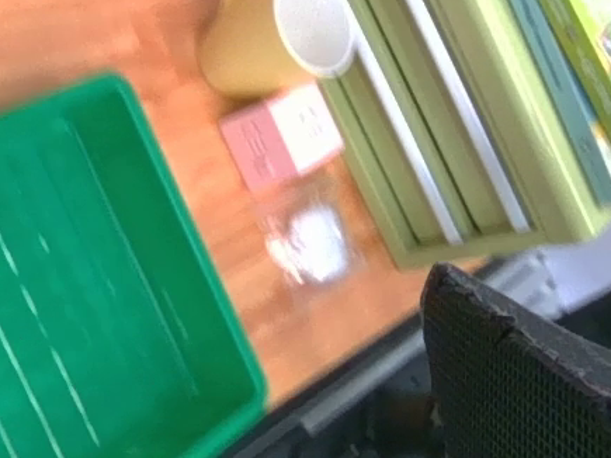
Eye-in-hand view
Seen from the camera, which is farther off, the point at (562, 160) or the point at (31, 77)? The point at (562, 160) is further away.
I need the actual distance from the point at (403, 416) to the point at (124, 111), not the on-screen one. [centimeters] approx 31.7 cm
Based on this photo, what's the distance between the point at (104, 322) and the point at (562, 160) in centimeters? That's roughly 34.9 cm.
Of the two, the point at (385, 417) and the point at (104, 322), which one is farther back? the point at (385, 417)
